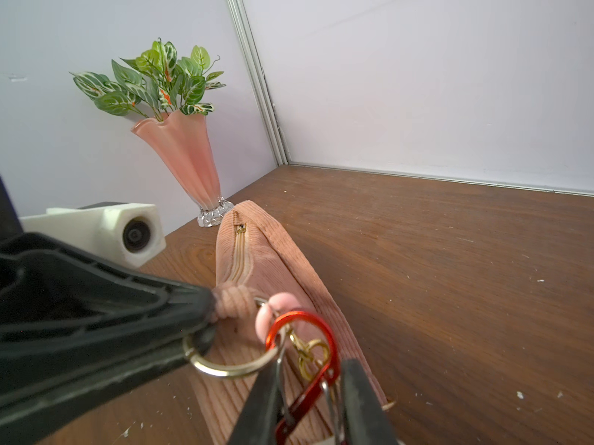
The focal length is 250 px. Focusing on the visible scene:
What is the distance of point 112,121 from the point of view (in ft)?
1.832

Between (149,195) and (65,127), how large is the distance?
0.189 metres

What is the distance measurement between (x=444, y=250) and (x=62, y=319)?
38.3 cm

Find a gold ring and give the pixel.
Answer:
[230,368]

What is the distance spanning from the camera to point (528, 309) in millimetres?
238

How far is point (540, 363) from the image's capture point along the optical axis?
200mm

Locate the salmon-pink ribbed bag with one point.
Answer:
(268, 254)

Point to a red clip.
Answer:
[309,328]

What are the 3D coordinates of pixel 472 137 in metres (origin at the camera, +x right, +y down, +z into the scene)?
(0.307, -0.140, 0.428)

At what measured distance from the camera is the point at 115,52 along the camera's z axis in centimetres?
53.9

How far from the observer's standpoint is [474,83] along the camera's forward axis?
389 millimetres

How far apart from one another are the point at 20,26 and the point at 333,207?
24.95 inches

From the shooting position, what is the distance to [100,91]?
1.604ft

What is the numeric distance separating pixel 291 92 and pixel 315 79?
0.102 metres

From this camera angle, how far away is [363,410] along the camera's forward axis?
0.196 ft

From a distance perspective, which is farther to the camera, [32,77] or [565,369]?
[32,77]

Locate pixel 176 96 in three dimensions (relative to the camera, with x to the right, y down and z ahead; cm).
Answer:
(-24.7, -24.2, 52.2)

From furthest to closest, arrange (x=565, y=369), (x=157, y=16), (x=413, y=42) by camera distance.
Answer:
(x=157, y=16) → (x=413, y=42) → (x=565, y=369)

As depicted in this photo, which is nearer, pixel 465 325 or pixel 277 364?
pixel 277 364

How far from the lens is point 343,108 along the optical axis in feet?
1.957
